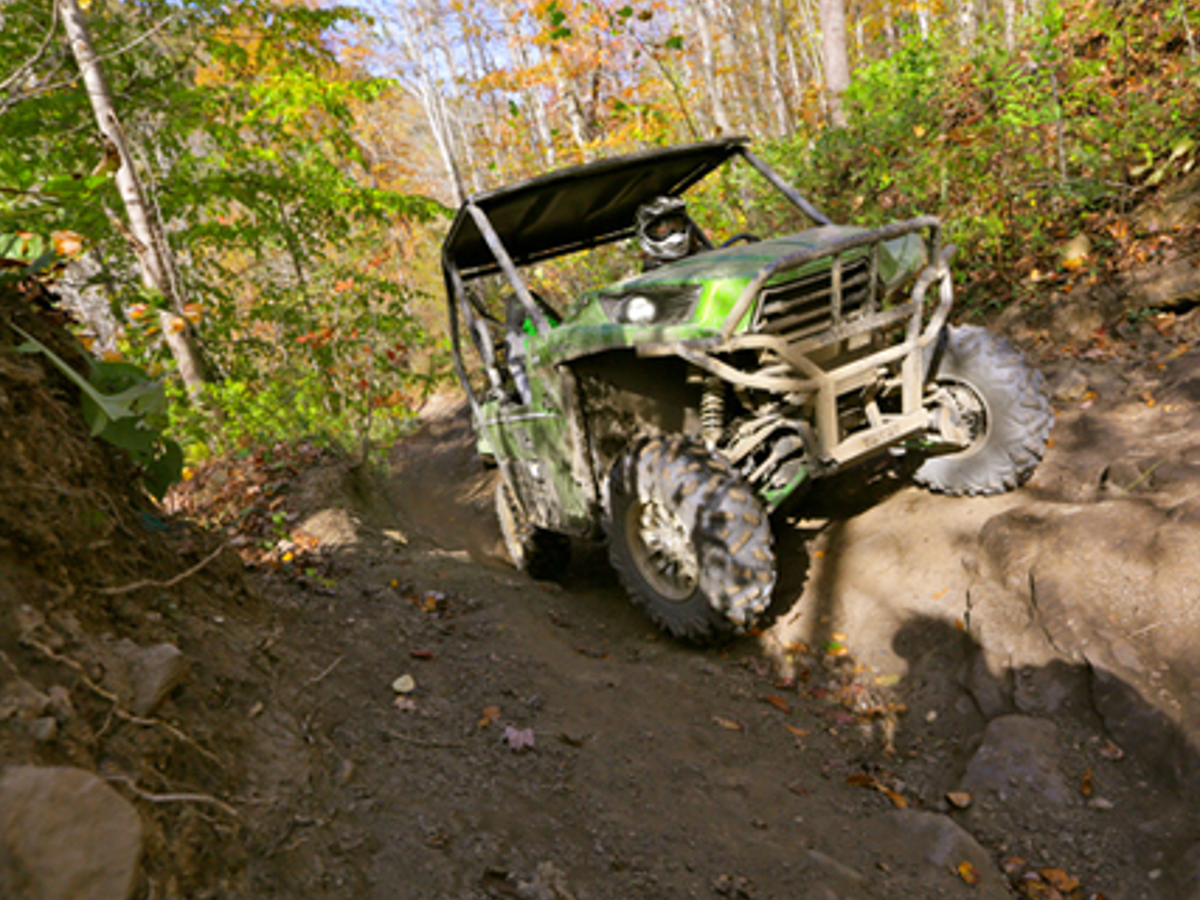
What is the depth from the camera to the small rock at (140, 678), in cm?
182.5
